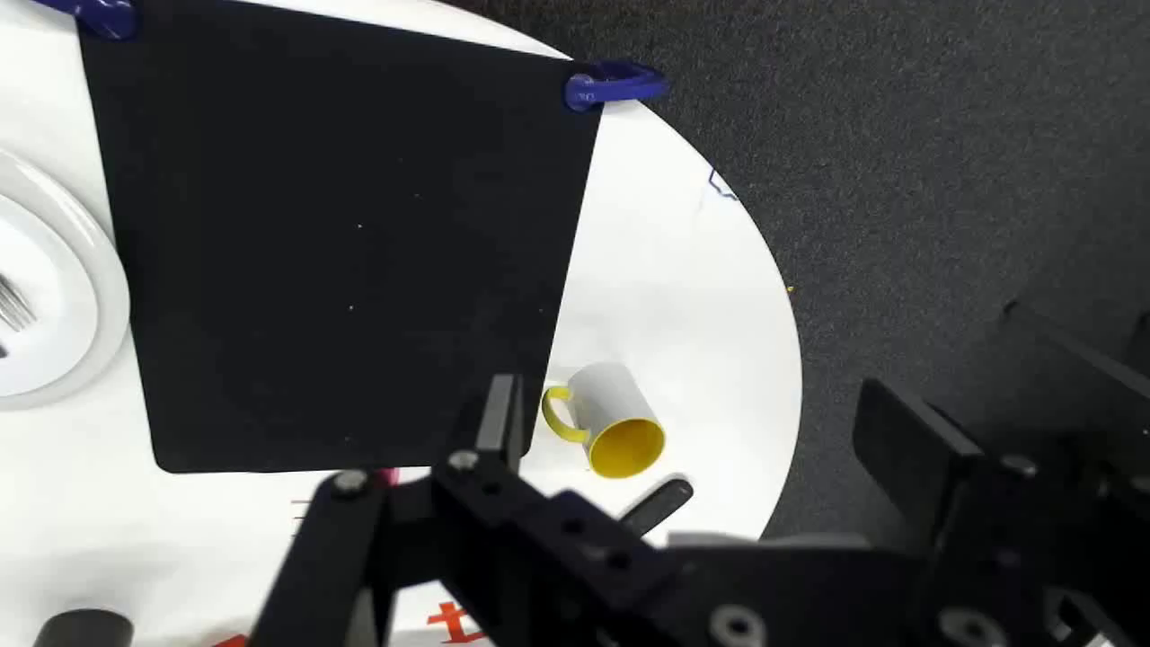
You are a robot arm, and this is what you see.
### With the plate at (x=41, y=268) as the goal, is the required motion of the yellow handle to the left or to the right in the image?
left

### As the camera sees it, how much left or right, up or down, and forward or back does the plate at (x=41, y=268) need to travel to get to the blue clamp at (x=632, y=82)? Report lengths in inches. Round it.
17 to the right, 6 up, 2 forward

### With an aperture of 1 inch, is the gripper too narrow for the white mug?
Yes

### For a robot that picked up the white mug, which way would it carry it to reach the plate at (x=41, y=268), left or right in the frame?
left

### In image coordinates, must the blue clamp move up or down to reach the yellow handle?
down

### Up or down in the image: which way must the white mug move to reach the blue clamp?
up

